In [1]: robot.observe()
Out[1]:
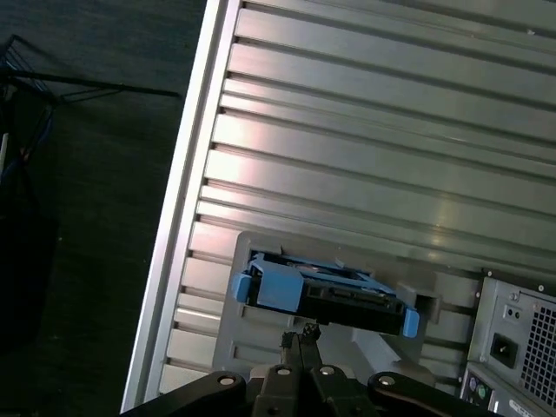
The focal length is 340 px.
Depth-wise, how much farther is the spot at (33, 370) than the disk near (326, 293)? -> Roughly 95.8 cm farther from the camera.
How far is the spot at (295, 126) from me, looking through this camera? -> Somewhere near 37.3 cm.
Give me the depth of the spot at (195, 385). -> Maybe 10.0 cm.
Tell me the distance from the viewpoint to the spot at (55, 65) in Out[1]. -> Close to 121.3 cm.
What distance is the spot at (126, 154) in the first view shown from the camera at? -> Looks like 119.4 cm.
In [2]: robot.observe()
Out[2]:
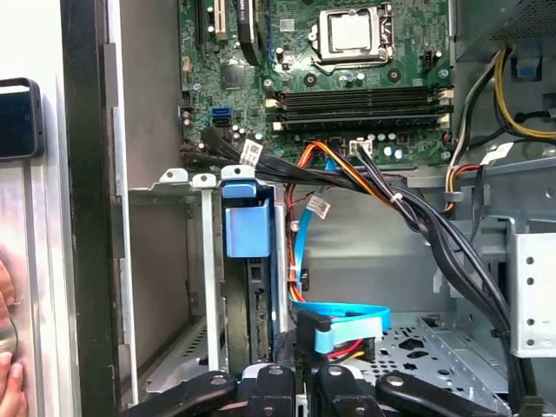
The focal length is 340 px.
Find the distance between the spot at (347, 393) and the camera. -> It's about 9.6 cm away.
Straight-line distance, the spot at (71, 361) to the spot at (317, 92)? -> My estimate is 36.9 cm.
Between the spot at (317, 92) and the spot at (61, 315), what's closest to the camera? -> The spot at (317, 92).
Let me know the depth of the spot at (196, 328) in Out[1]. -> Close to 37.4 cm.
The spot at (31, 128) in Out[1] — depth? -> It's 117.0 cm away.
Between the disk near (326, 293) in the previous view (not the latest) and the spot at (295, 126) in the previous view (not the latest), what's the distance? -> I get 21.2 cm.
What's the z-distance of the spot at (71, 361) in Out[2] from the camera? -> The camera is 35.7 cm from the spot at (71, 361) in Out[2].
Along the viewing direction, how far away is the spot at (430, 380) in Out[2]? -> Depth: 22.6 cm.
